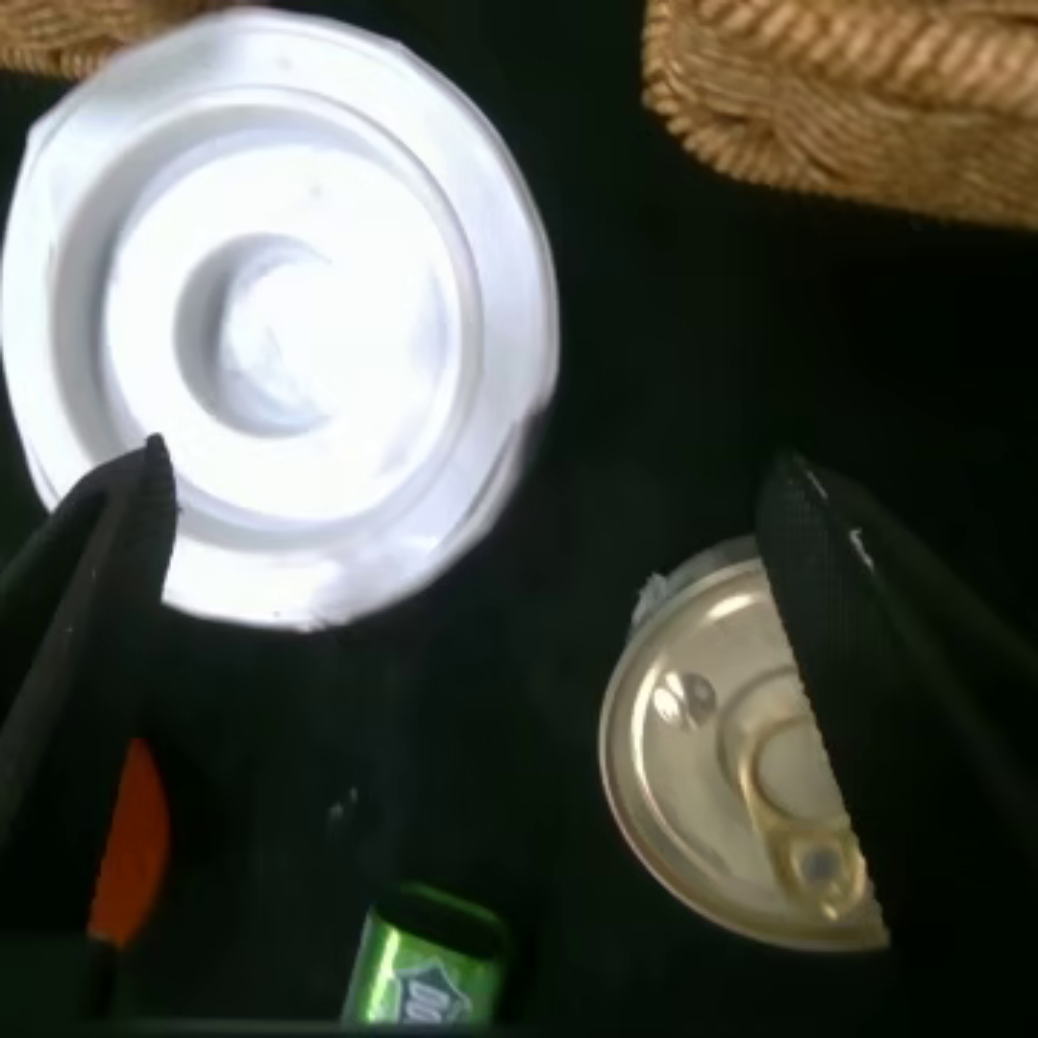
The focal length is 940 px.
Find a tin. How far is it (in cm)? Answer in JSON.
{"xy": [762, 762], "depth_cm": 15.2}
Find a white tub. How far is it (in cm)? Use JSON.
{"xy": [275, 321], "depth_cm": 17.4}
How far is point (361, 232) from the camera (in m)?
0.160
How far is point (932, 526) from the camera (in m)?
0.169
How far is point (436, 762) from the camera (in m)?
0.200
